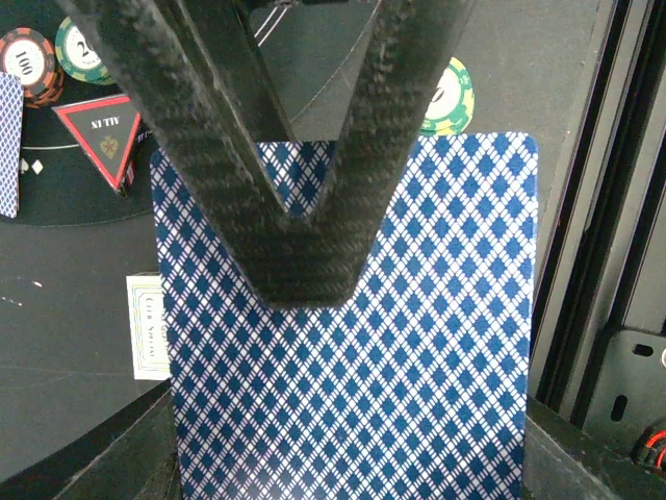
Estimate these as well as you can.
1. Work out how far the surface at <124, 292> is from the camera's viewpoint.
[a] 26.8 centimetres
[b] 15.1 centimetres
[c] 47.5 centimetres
a
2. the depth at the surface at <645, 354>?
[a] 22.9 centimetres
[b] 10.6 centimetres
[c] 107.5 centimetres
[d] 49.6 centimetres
a
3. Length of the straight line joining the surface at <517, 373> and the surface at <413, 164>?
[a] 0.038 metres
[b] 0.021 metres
a
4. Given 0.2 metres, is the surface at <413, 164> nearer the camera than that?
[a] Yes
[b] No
a
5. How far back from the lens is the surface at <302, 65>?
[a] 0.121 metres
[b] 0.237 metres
b
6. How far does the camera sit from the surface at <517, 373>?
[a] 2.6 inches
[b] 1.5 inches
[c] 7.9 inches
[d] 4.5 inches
a
